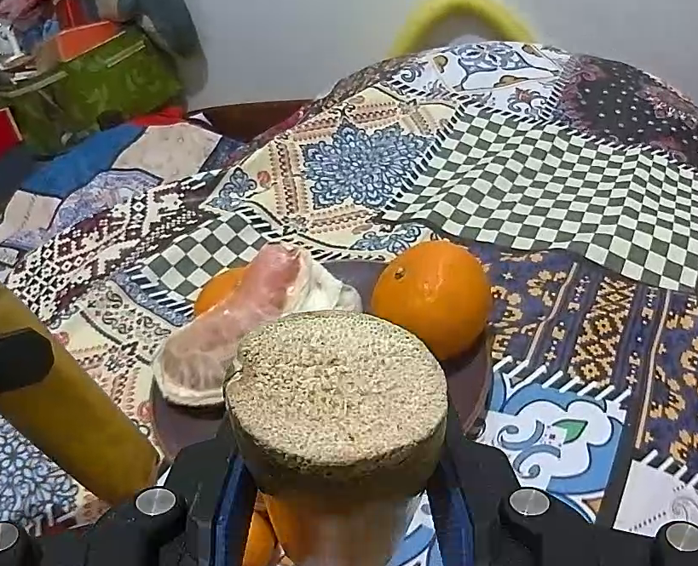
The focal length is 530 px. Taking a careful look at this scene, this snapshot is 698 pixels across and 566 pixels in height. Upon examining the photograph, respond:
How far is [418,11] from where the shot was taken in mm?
1316

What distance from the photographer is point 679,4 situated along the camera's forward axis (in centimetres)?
102.0

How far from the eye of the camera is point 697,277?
1.058 feet

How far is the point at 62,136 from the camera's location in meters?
1.47

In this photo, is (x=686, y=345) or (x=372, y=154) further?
(x=372, y=154)

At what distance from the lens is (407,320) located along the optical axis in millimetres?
270

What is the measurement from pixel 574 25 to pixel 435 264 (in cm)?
125.7

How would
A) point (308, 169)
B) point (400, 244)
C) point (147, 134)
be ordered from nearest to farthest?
point (400, 244) < point (308, 169) < point (147, 134)

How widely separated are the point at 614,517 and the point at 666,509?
0.03 meters

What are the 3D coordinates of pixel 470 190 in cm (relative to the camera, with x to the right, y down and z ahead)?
(10.4, -7.9, 43.8)

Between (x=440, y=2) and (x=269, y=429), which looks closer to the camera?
(x=269, y=429)

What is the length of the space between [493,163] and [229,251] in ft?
0.81

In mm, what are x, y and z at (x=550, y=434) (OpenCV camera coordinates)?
(100, 75, 241)

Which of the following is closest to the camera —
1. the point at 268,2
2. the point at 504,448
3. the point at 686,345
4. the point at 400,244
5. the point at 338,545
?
the point at 338,545

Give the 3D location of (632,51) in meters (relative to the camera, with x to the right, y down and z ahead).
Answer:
(0.761, -0.614, 1.165)

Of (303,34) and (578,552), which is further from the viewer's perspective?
(303,34)

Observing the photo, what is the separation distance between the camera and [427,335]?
0.881 ft

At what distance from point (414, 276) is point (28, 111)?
1681mm

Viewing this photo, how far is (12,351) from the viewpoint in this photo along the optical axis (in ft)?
0.47

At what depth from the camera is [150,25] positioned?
4.848 feet

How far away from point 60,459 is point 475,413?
0.19 m

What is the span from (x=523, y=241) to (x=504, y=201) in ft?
0.20

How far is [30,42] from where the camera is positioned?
141.9 cm
